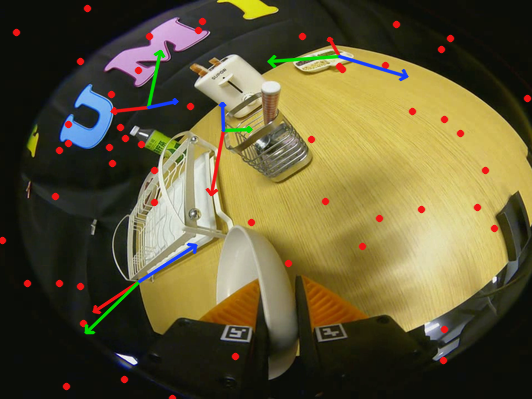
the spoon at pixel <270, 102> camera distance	4.9 inches
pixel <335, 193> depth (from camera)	7.7 inches
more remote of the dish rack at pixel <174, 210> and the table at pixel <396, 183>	the dish rack
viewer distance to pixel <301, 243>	7.9 inches
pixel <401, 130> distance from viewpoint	6.5 inches
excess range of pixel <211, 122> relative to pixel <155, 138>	4.1 inches
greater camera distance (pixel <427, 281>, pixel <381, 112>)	pixel <381, 112>
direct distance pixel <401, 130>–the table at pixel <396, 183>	3.4 inches
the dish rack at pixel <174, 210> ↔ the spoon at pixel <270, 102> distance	6.8 inches
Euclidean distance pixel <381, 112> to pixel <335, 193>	6.2 inches
